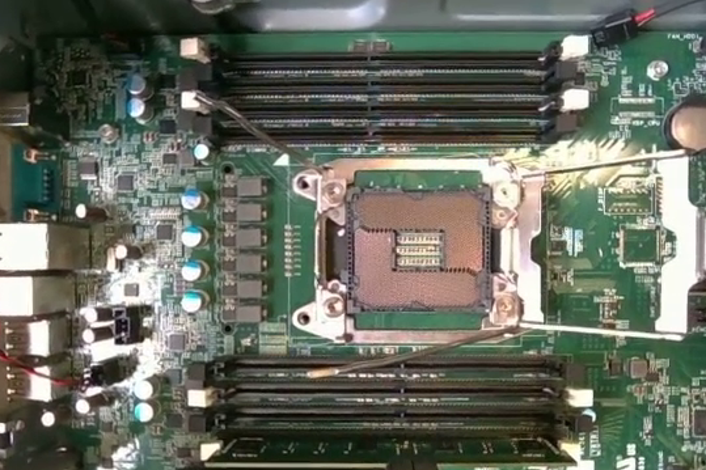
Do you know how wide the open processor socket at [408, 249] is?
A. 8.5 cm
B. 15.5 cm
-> A.
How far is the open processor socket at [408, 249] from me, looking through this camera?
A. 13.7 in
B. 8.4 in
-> B.
